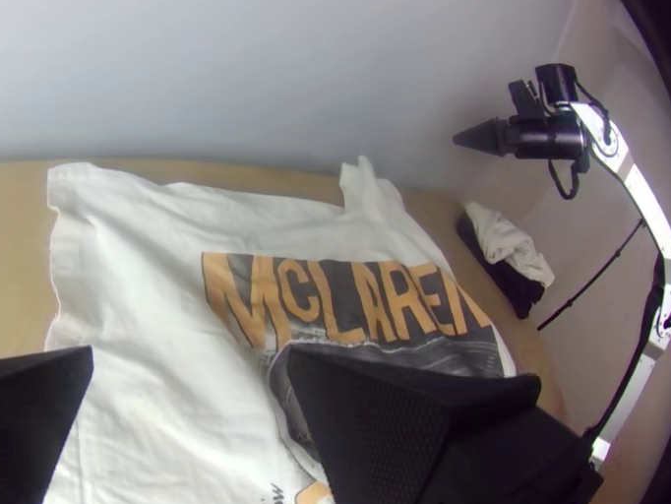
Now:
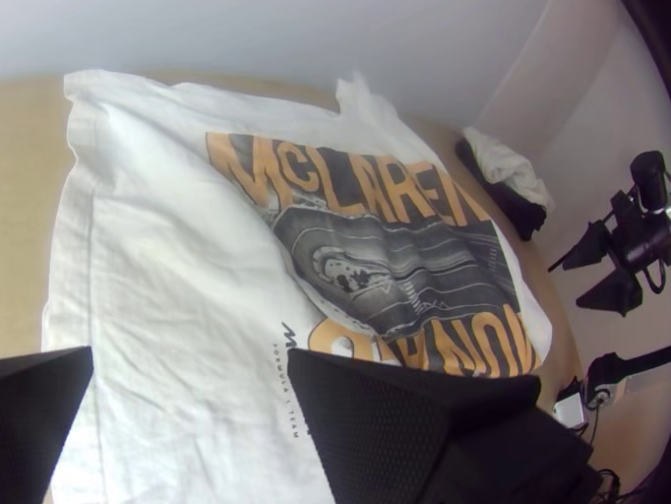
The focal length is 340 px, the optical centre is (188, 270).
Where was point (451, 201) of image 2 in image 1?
[452, 307]
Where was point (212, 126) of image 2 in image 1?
[208, 245]
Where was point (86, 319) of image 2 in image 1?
[77, 483]
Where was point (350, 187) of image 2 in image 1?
[351, 307]
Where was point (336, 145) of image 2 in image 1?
[340, 254]
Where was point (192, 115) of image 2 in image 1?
[187, 230]
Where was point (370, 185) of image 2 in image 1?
[372, 302]
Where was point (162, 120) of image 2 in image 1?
[155, 237]
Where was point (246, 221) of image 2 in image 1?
[241, 382]
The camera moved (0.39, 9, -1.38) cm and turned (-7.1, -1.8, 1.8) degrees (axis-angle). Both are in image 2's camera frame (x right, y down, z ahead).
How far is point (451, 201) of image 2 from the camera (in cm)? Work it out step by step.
In image 1: (452, 307)
Lens distortion: too large to triangulate
Depth ~ 36.8 cm
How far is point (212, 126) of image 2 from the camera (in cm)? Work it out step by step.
In image 1: (208, 245)
Lens distortion: too large to triangulate
Depth ~ 35.6 cm
